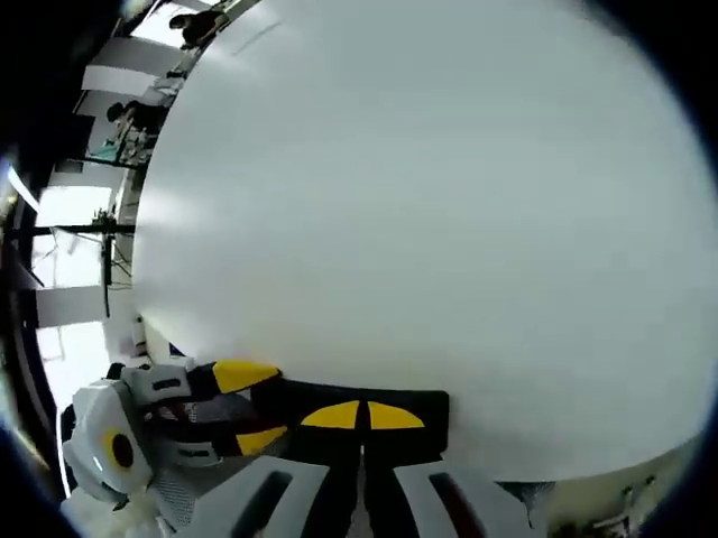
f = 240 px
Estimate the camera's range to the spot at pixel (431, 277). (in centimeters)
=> Approximately 12.2 centimeters.
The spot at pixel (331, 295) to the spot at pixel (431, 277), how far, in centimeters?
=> Approximately 6.4 centimeters.
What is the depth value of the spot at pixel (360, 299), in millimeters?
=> Approximately 141 millimeters.
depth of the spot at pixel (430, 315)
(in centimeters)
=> Approximately 12.3 centimeters.
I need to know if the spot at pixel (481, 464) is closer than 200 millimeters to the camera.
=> Yep.
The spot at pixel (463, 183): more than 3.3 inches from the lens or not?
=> Yep.
